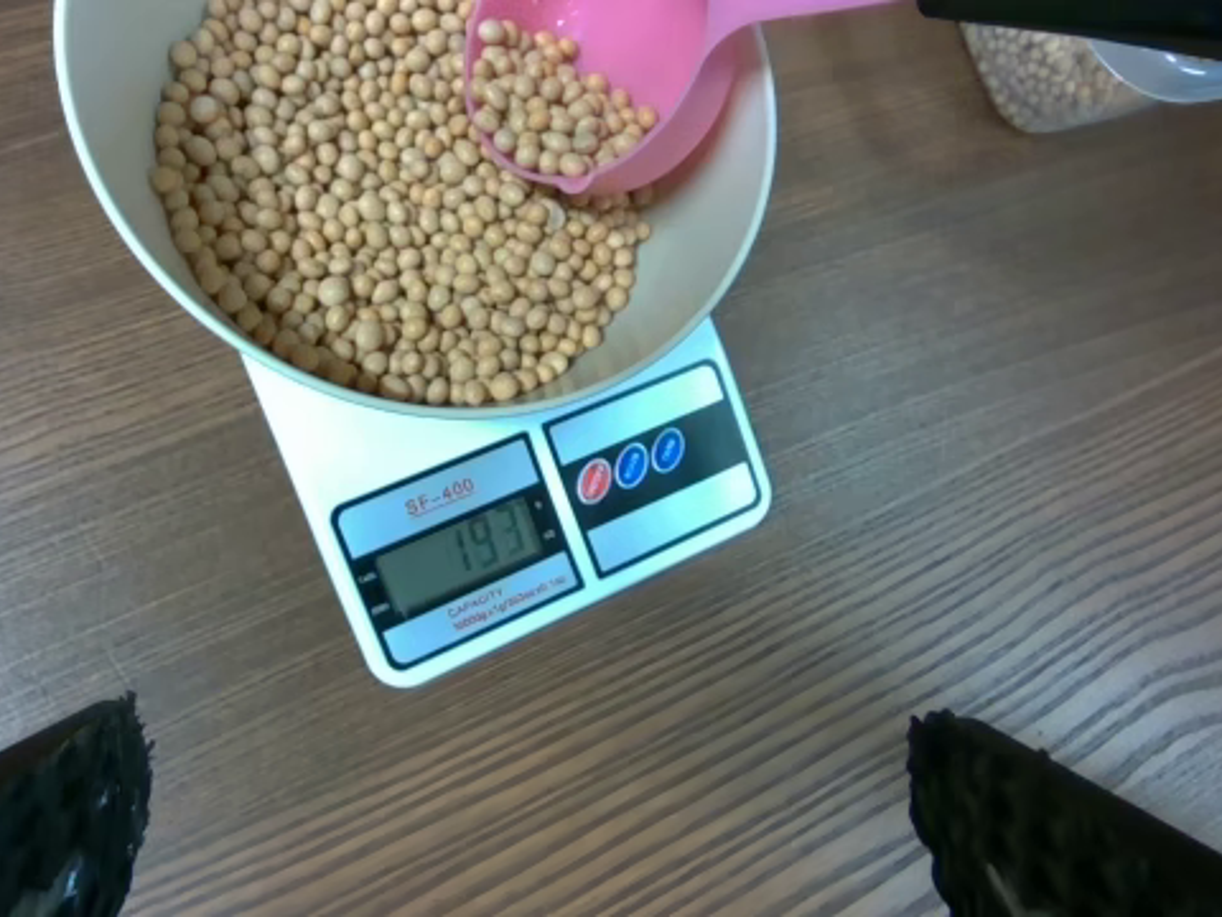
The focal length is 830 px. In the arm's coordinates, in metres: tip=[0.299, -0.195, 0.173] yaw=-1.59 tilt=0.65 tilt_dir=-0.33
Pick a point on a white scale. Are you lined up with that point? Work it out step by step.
White scale: pixel (487, 520)
Spot straight below the gripper: (423, 647)
Gap right in the image: about 0.019 m
Gap up in the image: about 0.040 m
Image right, in the arm's axes = (cos(yaw), sin(yaw)) = (cos(-1.59), sin(-1.59)) = (-0.019, -1.000)
Image up, in the arm's axes = (-sin(yaw), cos(yaw)) = (1.000, -0.019)
Move = gap right * image right + gap up * image up = 0.019 * (-0.019, -1.000) + 0.040 * (1.000, -0.019) = (0.040, -0.020) m
Goal = tip + move = (0.299, -0.195) + (0.040, -0.020) = (0.339, -0.215) m
Distance to move = sqrt(0.040^2 + (-0.020)^2) = 0.045 m
Lined up (within 0.02 m)? 0.045 >= 0.02, so no
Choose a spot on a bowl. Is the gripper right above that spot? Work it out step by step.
Bowl: pixel (92, 67)
Spot straight below the gripper: (423, 647)
Gap right in the image: about -0.084 m
Gap up in the image: about 0.129 m
Image right, in the arm's axes = (cos(yaw), sin(yaw)) = (cos(-1.59), sin(-1.59)) = (-0.019, -1.000)
Image up, in the arm's axes = (-sin(yaw), cos(yaw)) = (1.000, -0.019)
Move = gap right * image right + gap up * image up = -0.084 * (-0.019, -1.000) + 0.129 * (1.000, -0.019) = (0.131, 0.082) m
Goal = tip + move = (0.299, -0.195) + (0.131, 0.082) = (0.430, -0.113) m
Distance to move = sqrt(0.131^2 + 0.082^2) = 0.155 m
Lined up (within 0.02 m)? 0.155 >= 0.02, so no
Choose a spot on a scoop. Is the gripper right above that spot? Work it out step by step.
Scoop: pixel (653, 42)
Spot straight below the gripper: (423, 647)
Gap right in the image: about 0.054 m
Gap up in the image: about 0.175 m
Image right, in the arm's axes = (cos(yaw), sin(yaw)) = (cos(-1.59), sin(-1.59)) = (-0.019, -1.000)
Image up, in the arm's axes = (-sin(yaw), cos(yaw)) = (1.000, -0.019)
Move = gap right * image right + gap up * image up = 0.054 * (-0.019, -1.000) + 0.175 * (1.000, -0.019) = (0.174, -0.057) m
Goal = tip + move = (0.299, -0.195) + (0.174, -0.057) = (0.473, -0.252) m
Distance to move = sqrt(0.174^2 + (-0.057)^2) = 0.183 m
Lined up (within 0.02 m)? 0.183 >= 0.02, so no
